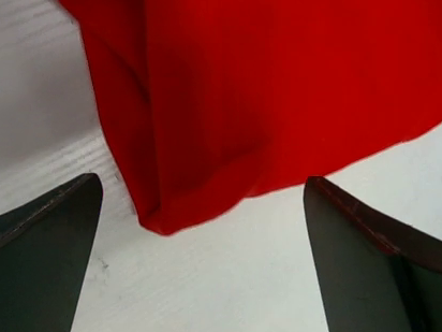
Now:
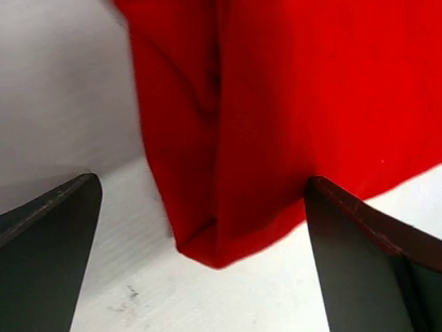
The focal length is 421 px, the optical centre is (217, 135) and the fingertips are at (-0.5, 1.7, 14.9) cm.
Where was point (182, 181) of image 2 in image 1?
[140, 160]
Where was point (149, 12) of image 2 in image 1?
[94, 10]
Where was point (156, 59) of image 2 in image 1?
[105, 53]
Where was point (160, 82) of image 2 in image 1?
[112, 72]
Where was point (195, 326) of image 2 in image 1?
[170, 299]
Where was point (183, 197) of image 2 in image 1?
[142, 174]
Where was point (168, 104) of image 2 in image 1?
[121, 92]
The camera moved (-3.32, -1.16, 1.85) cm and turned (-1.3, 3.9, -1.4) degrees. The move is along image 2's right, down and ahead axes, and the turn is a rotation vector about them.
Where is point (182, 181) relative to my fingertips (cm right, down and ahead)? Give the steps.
In image 1: (140, 160)
Lens distortion: small
With the camera's turn undone = (140, 160) rotated by (1.3, -3.9, 1.4) degrees = (110, 148)
Parallax in x = 110 - 182 = -72 px
Pixels from centre = 110 - 217 = -107 px
Depth = (focal length * move right - pixels from centre * move ahead) / parallax = (421 * (-3.32) - (-107) * 1.85) / (-72) = (-1397.72 - (-197.95)) / (-72) = -1199.77 / (-72) = 16.7 cm
Right of the camera = (x - centre x) * depth / focal length = (182 - 217) * 16.7 / 421 = -1.4 cm
Down from the camera = (y - centre y) * depth / focal length = (181 - 135) * 16.7 / 421 = 1.8 cm
From the fingertips = (right, down, depth) - fingertips = (-1.4, 1.8, 16.7) - (-0.5, 1.7, 14.9) = (-0.9, 0.1, 1.8) cm
Between the fingers? maybe
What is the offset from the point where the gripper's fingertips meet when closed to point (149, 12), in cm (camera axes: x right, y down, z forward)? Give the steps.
In image 1: (94, 10)
Lens distortion: small
With the camera's turn undone = (94, 10) rotated by (1.3, -3.9, 1.4) degrees = (65, -7)
Parallax in x = 65 - 149 = -84 px
Pixels from centre = 65 - 217 = -152 px
Depth = (focal length * move right - pixels from centre * move ahead) / parallax = (421 * (-3.32) - (-152) * 1.85) / (-84) = (-1397.72 - (-281.2)) / (-84) = -1116.52 / (-84) = 13.3 cm
Right of the camera = (x - centre x) * depth / focal length = (149 - 217) * 13.3 / 421 = -2.1 cm
Down from the camera = (y - centre y) * depth / focal length = (12 - 135) * 13.3 / 421 = -3.9 cm
From the fingertips = (right, down, depth) - fingertips = (-2.1, -3.9, 13.3) - (-0.5, 1.7, 14.9) = (-1.6, -5.6, -1.6) cm
Between the fingers? no
